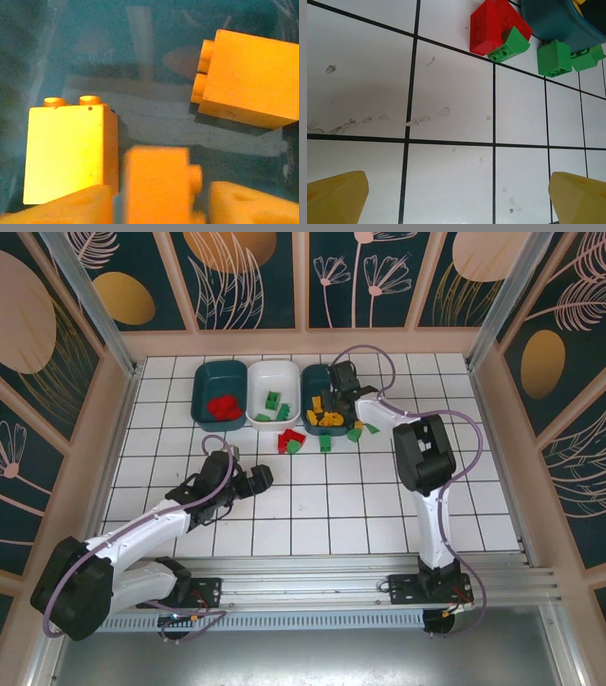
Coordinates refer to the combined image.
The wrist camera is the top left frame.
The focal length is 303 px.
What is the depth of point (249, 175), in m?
0.141
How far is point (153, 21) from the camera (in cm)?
16.4
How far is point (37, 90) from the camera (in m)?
0.159
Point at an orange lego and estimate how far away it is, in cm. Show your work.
Location: (157, 203)
Edges: (126, 207), (192, 207)
Size in the image = 192 - 126 = 66 px
Real size ≈ 1.8 cm
Depth = focal length * real size / size in the image = 303 * 1.8 / 66 = 8.3 cm
